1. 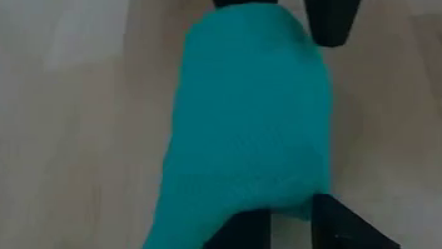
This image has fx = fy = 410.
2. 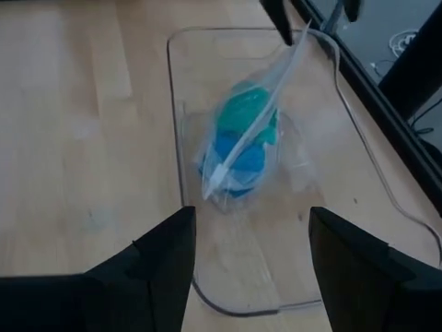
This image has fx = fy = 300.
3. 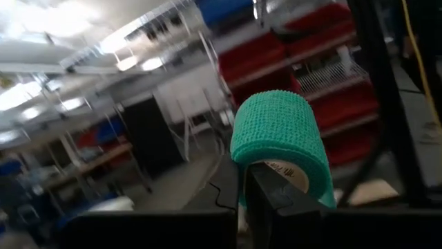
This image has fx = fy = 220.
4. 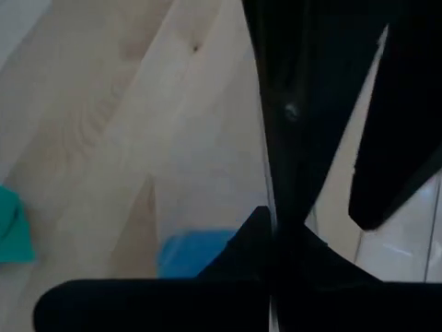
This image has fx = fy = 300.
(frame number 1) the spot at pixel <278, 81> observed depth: 11.0 cm
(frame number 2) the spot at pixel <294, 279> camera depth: 28.1 cm
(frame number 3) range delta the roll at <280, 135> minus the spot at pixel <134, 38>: -390.1 cm
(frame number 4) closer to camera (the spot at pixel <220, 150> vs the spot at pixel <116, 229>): the spot at pixel <116, 229>
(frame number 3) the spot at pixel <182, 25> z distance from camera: 404.8 cm
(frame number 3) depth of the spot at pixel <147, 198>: 394.3 cm
